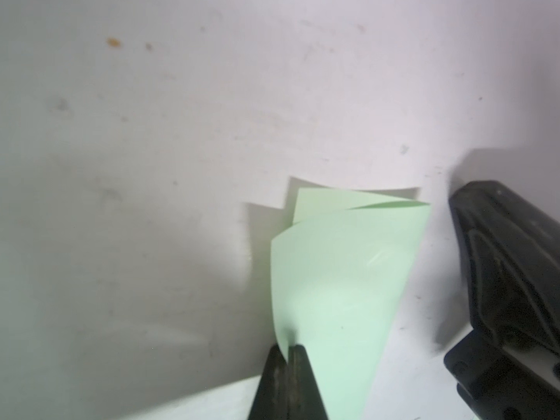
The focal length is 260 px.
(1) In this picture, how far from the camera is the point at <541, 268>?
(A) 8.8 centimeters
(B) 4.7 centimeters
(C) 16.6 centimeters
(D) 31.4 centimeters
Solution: (A)
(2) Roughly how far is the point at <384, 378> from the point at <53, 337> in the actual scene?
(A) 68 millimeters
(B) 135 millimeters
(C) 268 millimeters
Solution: (B)
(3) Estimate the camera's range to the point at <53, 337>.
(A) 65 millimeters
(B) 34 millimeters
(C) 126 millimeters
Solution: (A)
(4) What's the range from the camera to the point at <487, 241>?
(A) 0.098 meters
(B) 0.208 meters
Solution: (A)
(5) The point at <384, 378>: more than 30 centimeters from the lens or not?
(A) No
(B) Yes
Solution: (A)
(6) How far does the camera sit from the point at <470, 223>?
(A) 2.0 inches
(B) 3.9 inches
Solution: (B)
